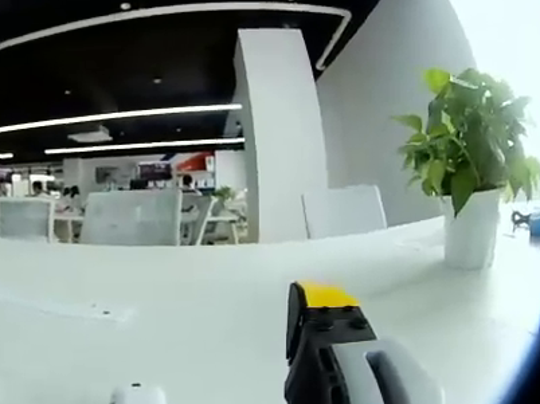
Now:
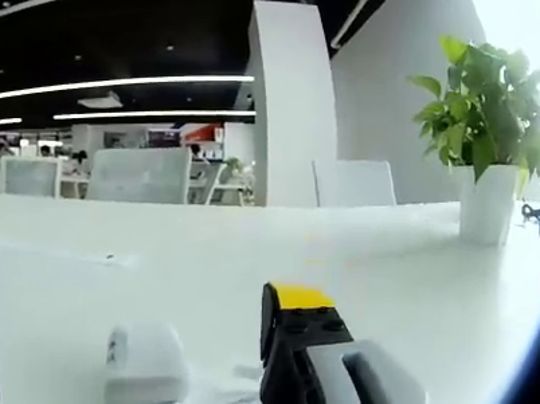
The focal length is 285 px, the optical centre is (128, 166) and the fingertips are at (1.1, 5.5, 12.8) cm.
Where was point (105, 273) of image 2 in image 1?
[101, 330]
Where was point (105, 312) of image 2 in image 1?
[103, 372]
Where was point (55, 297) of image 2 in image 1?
[59, 356]
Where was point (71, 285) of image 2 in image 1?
[72, 343]
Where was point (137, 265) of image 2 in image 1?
[132, 320]
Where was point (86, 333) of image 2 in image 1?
[89, 391]
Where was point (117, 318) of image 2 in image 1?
[115, 380]
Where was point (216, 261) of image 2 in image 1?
[206, 310]
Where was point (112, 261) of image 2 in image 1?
[108, 317]
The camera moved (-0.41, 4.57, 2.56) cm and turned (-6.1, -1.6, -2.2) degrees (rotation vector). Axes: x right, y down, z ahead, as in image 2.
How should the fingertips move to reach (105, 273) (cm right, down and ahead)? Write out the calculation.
Match in image 1: (101, 330)
Lens distortion: too large to triangulate
Depth by eye: about 29.8 cm
Right of the camera: about -2.5 cm
Down from the camera: about 11.8 cm
From the fingertips = (right, down, depth) - fingertips = (-2.5, 11.8, 29.8) - (1.1, 5.5, 12.8) = (-3.6, 6.3, 17.0) cm
Would the fingertips close on that exact spot? no
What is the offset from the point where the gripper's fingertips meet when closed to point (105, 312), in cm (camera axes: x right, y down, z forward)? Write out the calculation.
Match in image 1: (103, 372)
Lens distortion: too large to triangulate
Depth by eye: about 21.0 cm
Right of the camera: about -1.9 cm
Down from the camera: about 11.9 cm
From the fingertips = (right, down, depth) - fingertips = (-1.9, 11.9, 21.0) - (1.1, 5.5, 12.8) = (-3.0, 6.4, 8.2) cm
Would the fingertips close on that exact spot? no
